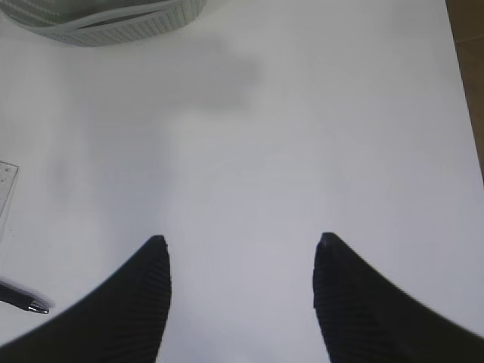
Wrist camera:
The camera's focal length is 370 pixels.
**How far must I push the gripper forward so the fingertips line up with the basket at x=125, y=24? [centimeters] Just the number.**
17.0

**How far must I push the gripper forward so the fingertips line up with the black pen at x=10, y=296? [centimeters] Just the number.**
15.7

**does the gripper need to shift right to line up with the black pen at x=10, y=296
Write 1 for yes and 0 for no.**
0

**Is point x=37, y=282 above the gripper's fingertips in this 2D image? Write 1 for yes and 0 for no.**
0

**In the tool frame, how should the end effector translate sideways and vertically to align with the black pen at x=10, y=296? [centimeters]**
left: 19.8, down: 16.6

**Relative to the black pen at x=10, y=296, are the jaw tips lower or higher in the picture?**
higher

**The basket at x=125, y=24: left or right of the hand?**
left

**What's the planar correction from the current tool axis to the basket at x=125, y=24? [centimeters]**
left: 7.3, up: 5.7

